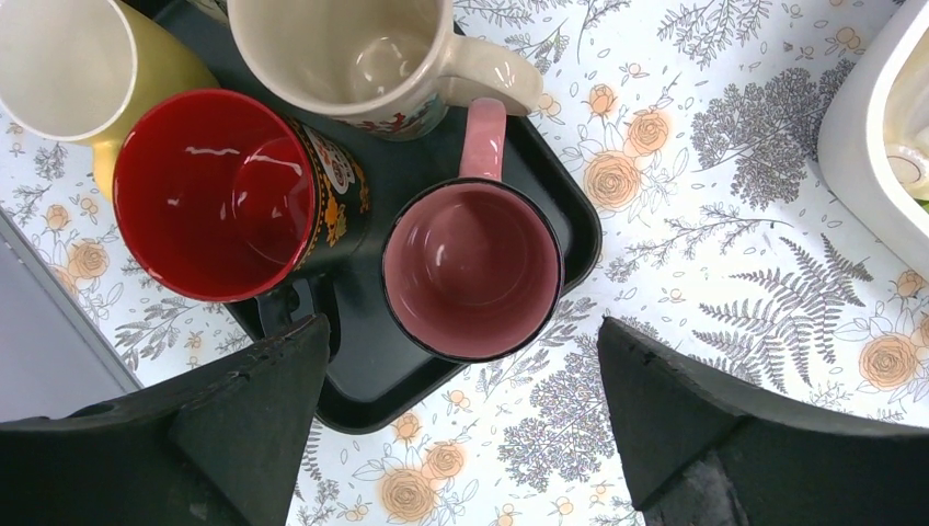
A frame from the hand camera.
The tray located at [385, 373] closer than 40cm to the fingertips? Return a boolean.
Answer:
true
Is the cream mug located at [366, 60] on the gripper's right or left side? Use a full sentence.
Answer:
For alignment with the cream mug located at [366, 60], the direction of travel is left.
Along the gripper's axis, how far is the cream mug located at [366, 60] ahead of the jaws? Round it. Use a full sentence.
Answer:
Along the gripper's pointing direction, the cream mug located at [366, 60] lies ahead of the fingertips by 23cm.
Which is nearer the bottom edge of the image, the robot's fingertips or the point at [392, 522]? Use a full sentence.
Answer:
The point at [392, 522] is closer to the bottom edge than the robot's fingertips.
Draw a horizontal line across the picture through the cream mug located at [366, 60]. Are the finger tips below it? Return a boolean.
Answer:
True.
